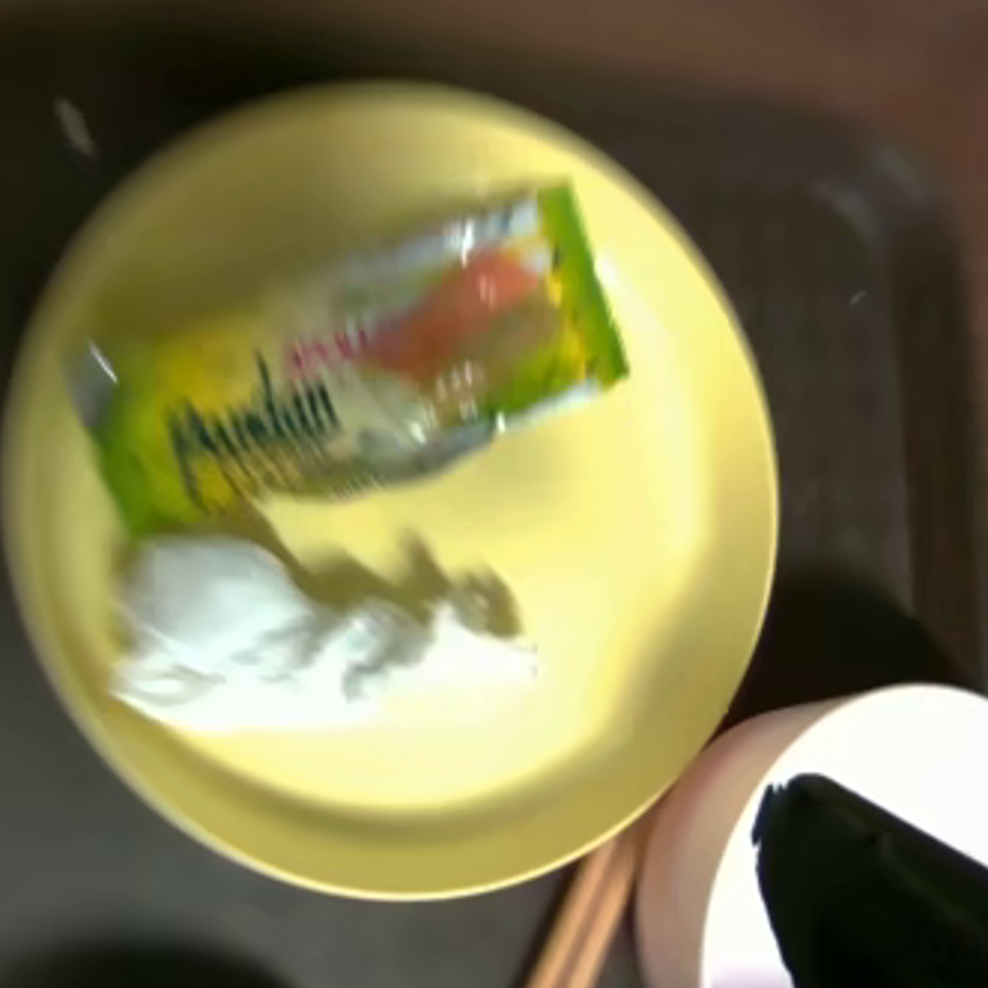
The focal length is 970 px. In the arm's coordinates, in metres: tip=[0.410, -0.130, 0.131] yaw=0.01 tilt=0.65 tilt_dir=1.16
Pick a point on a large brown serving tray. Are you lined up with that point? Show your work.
Large brown serving tray: at (807, 213)
Where the gripper would land, going straight down: (183, 710)
Error right in the picture ≈ 0.180 m
Error up in the picture ≈ 0.140 m
Picture right, in the arm's axes = (cos(yaw), sin(yaw)) = (cos(0.01), sin(0.01)) = (1.000, 0.010)
Picture up, in the arm's axes = (-sin(yaw), cos(yaw)) = (-0.010, 1.000)
Move = error right * picture right + error up * picture up = 0.180 * (1.000, 0.010) + 0.140 * (-0.010, 1.000) = (0.179, 0.142) m
Goal = tip + move = (0.410, -0.130) + (0.179, 0.142) = (0.589, 0.012) m
Length of the move = sqrt(0.179^2 + 0.142^2) = 0.228 m
Lined up (within 0.02 m)? 0.228 >= 0.02, so no
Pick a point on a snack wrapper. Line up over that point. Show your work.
Snack wrapper: at (335, 383)
Where the gripper would land, going straight down: (183, 710)
Error right in the picture ≈ 0.034 m
Error up in the picture ≈ 0.076 m
Picture right, in the arm's axes = (cos(yaw), sin(yaw)) = (cos(0.01), sin(0.01)) = (1.000, 0.010)
Picture up, in the arm's axes = (-sin(yaw), cos(yaw)) = (-0.010, 1.000)
Move = error right * picture right + error up * picture up = 0.034 * (1.000, 0.010) + 0.076 * (-0.010, 1.000) = (0.033, 0.076) m
Goal = tip + move = (0.410, -0.130) + (0.033, 0.076) = (0.443, -0.054) m
Length of the move = sqrt(0.033^2 + 0.076^2) = 0.083 m
Lined up to begin with (within 0.02 m)? 0.083 >= 0.02, so no
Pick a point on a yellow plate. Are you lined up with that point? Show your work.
Yellow plate: at (607, 505)
Where the gripper would land, going straight down: (183, 710)
Error right in the picture ≈ 0.110 m
Error up in the picture ≈ 0.050 m
Picture right, in the arm's axes = (cos(yaw), sin(yaw)) = (cos(0.01), sin(0.01)) = (1.000, 0.010)
Picture up, in the arm's axes = (-sin(yaw), cos(yaw)) = (-0.010, 1.000)
Move = error right * picture right + error up * picture up = 0.110 * (1.000, 0.010) + 0.050 * (-0.010, 1.000) = (0.110, 0.051) m
Goal = tip + move = (0.410, -0.130) + (0.110, 0.051) = (0.520, -0.079) m
Length of the move = sqrt(0.110^2 + 0.051^2) = 0.121 m
Lined up (within 0.02 m)? 0.121 >= 0.02, so no
